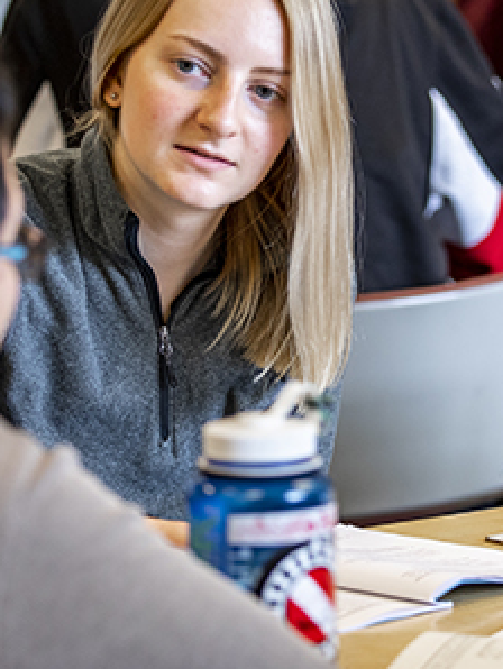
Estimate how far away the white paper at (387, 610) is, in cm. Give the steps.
Edges: (335, 599), (452, 607)
Actual size ≈ 7.9 cm
Size in pixels = sqrt((452 - 335)^2 + (607 - 599)^2) = 117 px
Focal length ≈ 3680 px
Distance from the camera = focal length * actual size / size in pixels = 3680 * 7.9 / 117 = 248.5 cm
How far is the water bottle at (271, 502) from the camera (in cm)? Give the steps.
Edges: (304, 382), (303, 638)
Actual size ≈ 15.7 cm
Size in pixels = sqrt((304 - 303)^2 + (638 - 382)^2) = 256 px
Distance from the camera = focal length * actual size / size in pixels = 3680 * 15.7 / 256 = 225.7 cm
